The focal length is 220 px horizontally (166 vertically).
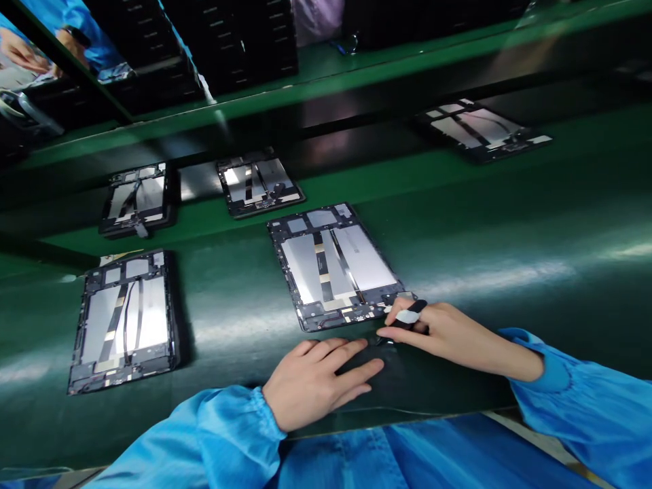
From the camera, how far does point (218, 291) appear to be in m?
0.333

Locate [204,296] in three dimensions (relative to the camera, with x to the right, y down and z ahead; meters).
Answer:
(-0.201, 0.114, 0.329)

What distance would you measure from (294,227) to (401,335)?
0.806 feet

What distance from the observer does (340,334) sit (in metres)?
0.302

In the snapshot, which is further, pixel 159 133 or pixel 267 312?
pixel 159 133

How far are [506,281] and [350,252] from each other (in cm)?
21.7

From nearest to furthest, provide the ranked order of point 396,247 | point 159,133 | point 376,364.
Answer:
1. point 376,364
2. point 396,247
3. point 159,133

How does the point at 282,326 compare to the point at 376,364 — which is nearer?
the point at 376,364

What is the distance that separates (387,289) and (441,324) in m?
0.080

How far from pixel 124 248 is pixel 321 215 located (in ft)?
1.363

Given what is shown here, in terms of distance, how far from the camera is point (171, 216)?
0.406 metres

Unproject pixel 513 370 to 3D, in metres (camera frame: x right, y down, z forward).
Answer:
(0.171, 0.156, 0.234)

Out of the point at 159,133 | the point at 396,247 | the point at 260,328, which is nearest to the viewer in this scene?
the point at 260,328

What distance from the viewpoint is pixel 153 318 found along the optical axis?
0.935 feet

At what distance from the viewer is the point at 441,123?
0.529m

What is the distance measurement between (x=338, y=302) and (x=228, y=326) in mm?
172

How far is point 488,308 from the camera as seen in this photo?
328 millimetres

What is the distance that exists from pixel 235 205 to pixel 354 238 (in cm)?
25.5

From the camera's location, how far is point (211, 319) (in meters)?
0.310

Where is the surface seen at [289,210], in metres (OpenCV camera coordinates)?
(-0.073, -0.090, 0.426)

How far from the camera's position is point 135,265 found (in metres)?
0.329

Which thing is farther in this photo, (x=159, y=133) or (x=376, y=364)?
(x=159, y=133)

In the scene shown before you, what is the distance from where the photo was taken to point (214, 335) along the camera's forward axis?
0.976 ft
